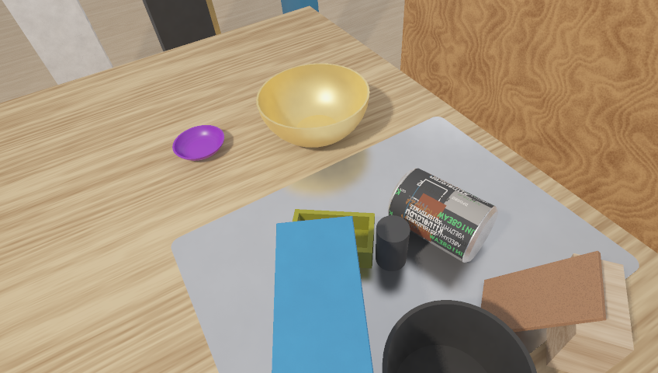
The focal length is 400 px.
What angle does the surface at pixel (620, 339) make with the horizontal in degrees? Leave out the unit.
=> 0
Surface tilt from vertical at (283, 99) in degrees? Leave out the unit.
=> 32
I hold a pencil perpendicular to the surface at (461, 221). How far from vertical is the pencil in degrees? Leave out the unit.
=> 33
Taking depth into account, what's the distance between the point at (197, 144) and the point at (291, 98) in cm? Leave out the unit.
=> 17.7
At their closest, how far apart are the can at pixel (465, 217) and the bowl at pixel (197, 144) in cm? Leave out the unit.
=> 29.4
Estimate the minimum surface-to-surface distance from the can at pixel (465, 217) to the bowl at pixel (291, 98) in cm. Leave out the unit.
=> 12.7
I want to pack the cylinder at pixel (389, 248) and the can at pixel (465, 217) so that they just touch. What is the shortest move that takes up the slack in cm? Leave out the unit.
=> 1.3
